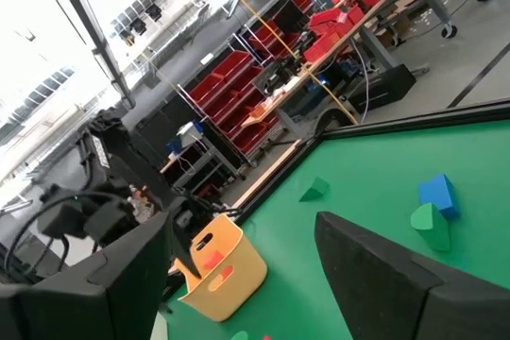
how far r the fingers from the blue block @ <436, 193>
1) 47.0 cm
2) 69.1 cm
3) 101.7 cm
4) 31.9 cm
4
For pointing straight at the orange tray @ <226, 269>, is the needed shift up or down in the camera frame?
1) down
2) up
1
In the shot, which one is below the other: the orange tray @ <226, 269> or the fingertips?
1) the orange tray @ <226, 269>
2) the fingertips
1
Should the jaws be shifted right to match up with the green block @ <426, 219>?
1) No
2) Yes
2
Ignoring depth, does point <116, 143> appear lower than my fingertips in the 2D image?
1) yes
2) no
2
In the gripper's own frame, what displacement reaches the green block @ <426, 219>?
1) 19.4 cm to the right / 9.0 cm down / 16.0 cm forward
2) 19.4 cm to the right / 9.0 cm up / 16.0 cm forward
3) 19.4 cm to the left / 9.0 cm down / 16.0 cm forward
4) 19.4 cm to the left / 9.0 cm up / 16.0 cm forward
1
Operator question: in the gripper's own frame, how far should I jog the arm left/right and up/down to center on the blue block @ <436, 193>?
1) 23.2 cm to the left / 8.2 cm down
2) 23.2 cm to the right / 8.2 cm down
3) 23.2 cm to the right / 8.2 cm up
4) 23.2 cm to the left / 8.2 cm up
2
